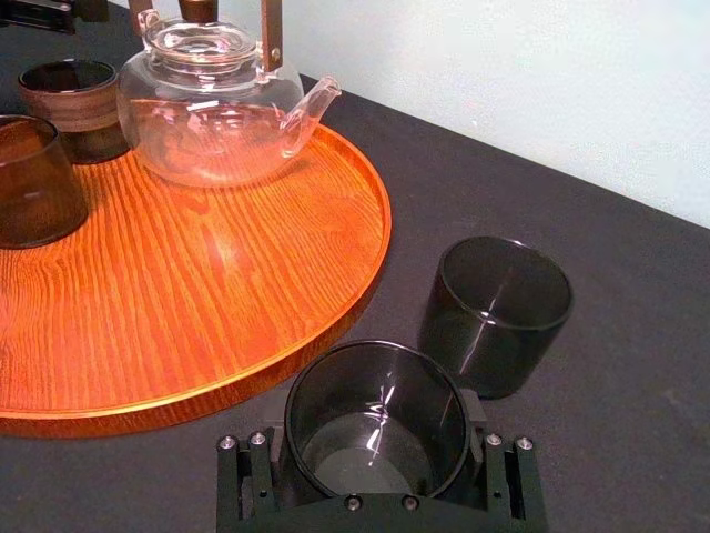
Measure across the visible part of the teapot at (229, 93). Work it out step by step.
Physical size ≈ 16.5 cm
Edge pixels: (117, 93), (340, 93)
Size in the image = 340 − 117 = 223 px
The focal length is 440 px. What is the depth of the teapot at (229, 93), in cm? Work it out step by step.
Distance from the camera = focal length × physical size / size in the image = 440 × 16.5 / 223 = 32.6 cm
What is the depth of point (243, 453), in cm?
15.0
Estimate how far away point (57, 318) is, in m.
0.240
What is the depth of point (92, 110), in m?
0.325
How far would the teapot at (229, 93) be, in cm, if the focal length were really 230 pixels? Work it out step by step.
Distance from the camera = focal length × physical size / size in the image = 230 × 16.5 / 223 = 17.0 cm
